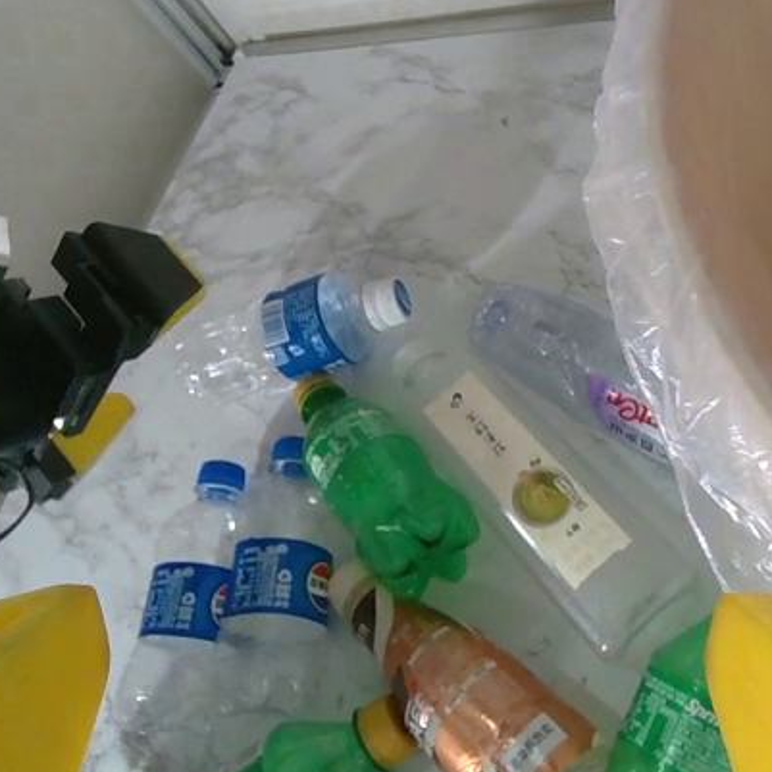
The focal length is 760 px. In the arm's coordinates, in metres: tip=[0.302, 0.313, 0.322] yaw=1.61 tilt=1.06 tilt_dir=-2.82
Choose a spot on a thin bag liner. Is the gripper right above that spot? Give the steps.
Thin bag liner: pixel (655, 293)
Spot straight below the gripper: (706, 751)
Offset right in the picture ≈ 0.035 m (measured parallel to the ground, though from here the point appears left of the landing spot)
Offset up in the picture ≈ 0.045 m
Picture right, in the arm's axes = (cos(yaw), sin(yaw)) = (cos(1.61), sin(1.61)) = (-0.039, 0.999)
Picture up, in the arm's axes = (-sin(yaw), cos(yaw)) = (-0.999, -0.039)
Move = offset right × picture right + offset up × picture up = 0.035 × (-0.039, 0.999) + 0.045 × (-0.999, -0.039) = (-0.046, 0.033) m
Target = tip + move = (0.302, 0.313) + (-0.046, 0.033) = (0.256, 0.346) m
Length of the move = √((-0.046)² + 0.033²) = 0.057 m
Lined up (within 0.02 m)? 0.057 ≥ 0.02, so no
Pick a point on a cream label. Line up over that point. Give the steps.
Cream label: pixel (530, 476)
Spot straight below the gripper: (706, 751)
Offset right in the picture ≈ -0.058 m
Offset up in the picture ≈ 0.117 m
Picture right, in the arm's axes = (cos(yaw), sin(yaw)) = (cos(1.61), sin(1.61)) = (-0.039, 0.999)
Picture up, in the arm's axes = (-sin(yaw), cos(yaw)) = (-0.999, -0.039)
Move = offset right × picture right + offset up × picture up = -0.058 × (-0.039, 0.999) + 0.117 × (-0.999, -0.039) = (-0.115, -0.063) m
Target = tip + move = (0.302, 0.313) + (-0.115, -0.063) = (0.187, 0.250) m
Length of the move = √((-0.115)² + (-0.063)²) = 0.131 m
Lined up before moving (within 0.02 m)? 0.131 ≥ 0.02, so no
